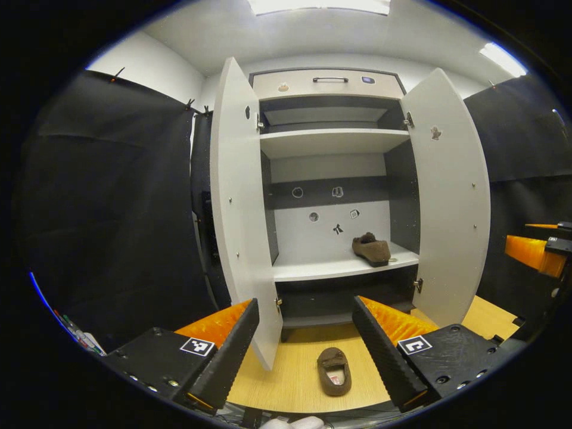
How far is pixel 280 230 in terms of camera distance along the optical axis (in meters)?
0.770

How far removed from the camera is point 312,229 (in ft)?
2.494

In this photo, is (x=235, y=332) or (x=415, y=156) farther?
(x=415, y=156)

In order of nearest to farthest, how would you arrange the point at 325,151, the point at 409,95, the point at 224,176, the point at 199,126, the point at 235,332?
the point at 235,332 < the point at 224,176 < the point at 409,95 < the point at 325,151 < the point at 199,126

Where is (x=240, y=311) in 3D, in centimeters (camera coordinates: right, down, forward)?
(-3.7, 8.3, 12.6)

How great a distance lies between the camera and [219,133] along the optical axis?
0.841 ft

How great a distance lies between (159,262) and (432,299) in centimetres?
111.5

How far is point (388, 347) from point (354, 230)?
0.720 meters

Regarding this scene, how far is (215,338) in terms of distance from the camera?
3.30 inches

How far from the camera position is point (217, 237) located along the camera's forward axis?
262mm

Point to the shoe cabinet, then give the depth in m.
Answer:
(330, 83), 0.476 m

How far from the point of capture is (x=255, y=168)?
0.459 meters

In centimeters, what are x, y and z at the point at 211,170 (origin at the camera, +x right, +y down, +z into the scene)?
(-11.1, -7.2, 25.8)

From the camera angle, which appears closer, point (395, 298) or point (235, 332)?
point (235, 332)

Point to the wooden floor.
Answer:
(295, 382)

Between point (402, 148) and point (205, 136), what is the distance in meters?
1.167

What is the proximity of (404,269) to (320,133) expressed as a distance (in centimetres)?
60.9

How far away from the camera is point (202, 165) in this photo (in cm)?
110.5

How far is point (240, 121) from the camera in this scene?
1.157 ft
